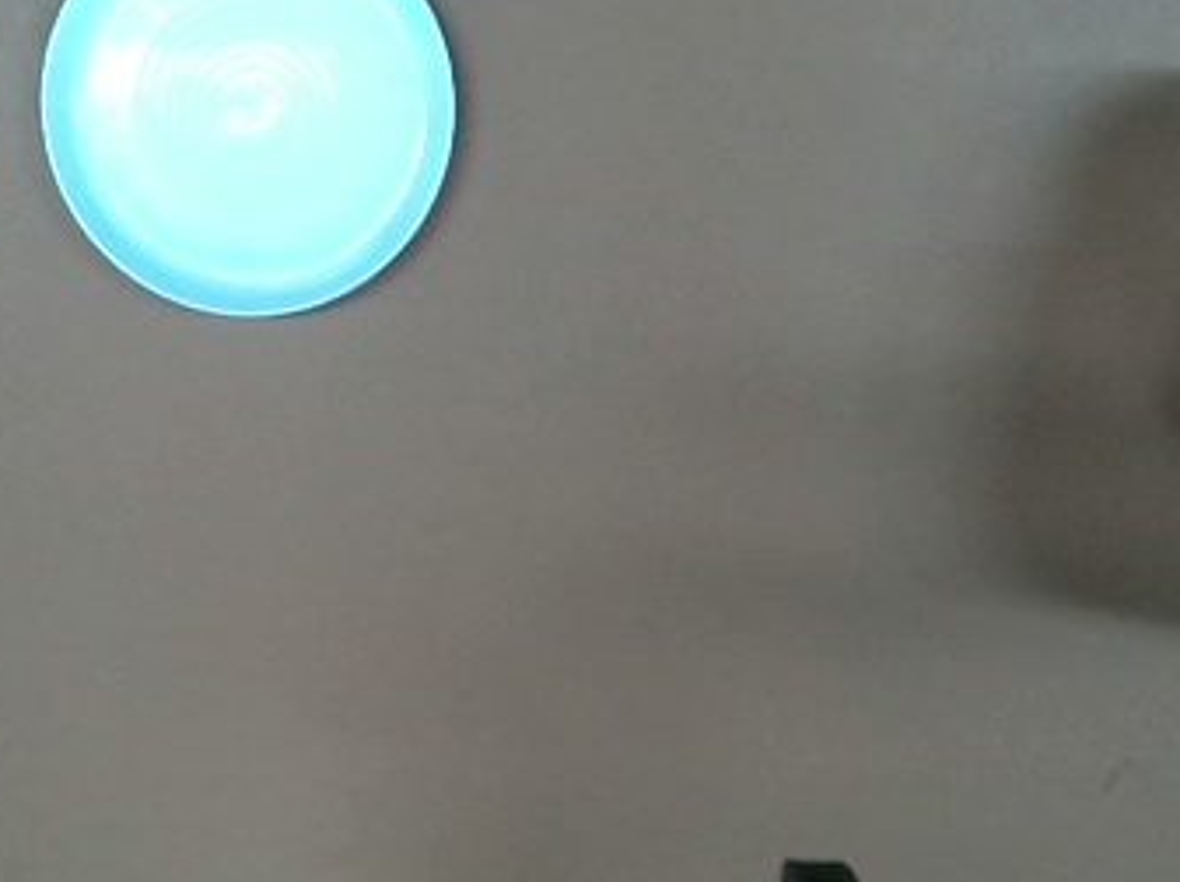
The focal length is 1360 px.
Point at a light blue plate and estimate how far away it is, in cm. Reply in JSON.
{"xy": [246, 85], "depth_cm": 61.0}
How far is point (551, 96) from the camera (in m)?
0.618
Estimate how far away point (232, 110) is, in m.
0.612
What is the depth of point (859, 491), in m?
0.648
